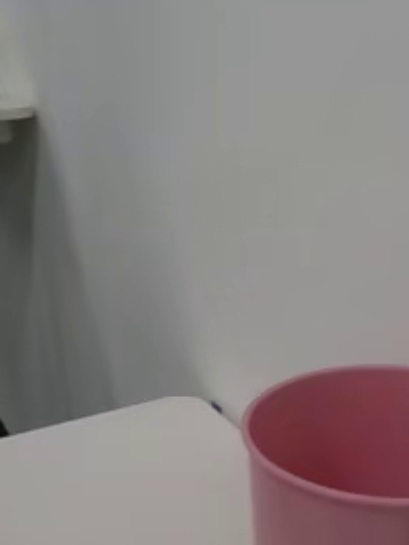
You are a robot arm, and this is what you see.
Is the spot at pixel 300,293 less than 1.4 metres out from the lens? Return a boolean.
True
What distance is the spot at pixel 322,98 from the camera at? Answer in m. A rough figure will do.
0.70
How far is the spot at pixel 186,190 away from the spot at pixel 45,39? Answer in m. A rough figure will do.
0.56
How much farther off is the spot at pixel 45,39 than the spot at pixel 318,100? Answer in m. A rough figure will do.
0.69
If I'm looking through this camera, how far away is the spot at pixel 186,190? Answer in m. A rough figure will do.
0.97
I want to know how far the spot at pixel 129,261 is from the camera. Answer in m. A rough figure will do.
1.20
